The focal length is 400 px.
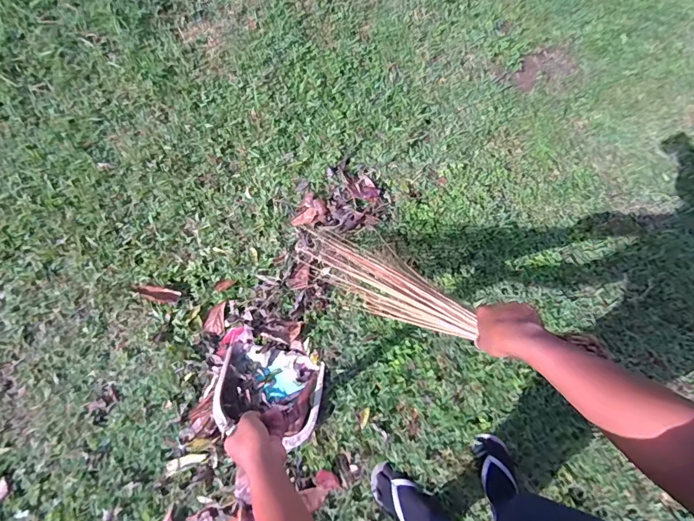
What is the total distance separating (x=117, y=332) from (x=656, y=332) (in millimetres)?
1565

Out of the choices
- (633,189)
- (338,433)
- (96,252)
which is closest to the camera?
(338,433)

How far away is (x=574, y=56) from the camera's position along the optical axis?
1.496m

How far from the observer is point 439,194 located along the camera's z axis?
134.2 cm

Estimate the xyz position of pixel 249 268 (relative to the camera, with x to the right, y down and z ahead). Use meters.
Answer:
(-0.305, 0.021, 1.233)

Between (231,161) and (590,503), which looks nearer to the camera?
(590,503)

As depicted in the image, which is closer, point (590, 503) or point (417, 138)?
point (590, 503)

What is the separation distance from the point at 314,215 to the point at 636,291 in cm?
99.2

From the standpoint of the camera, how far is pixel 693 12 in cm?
152.2

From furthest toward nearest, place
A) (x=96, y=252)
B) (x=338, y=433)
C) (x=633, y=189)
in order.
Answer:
(x=633, y=189), (x=96, y=252), (x=338, y=433)

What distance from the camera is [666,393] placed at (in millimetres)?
384

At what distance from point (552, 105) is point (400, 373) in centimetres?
108.8

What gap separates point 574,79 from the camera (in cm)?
147.2

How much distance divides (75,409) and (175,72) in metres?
1.137

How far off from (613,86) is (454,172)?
69.1 centimetres

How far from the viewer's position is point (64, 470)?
1.048 meters

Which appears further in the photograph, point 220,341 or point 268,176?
point 268,176

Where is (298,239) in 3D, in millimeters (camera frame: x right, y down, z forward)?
(-157, -69, 1250)

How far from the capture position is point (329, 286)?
1205 mm

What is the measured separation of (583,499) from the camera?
1115mm

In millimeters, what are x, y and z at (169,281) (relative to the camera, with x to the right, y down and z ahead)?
(-551, 60, 1217)

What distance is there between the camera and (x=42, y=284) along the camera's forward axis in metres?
1.199

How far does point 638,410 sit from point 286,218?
1.056 m
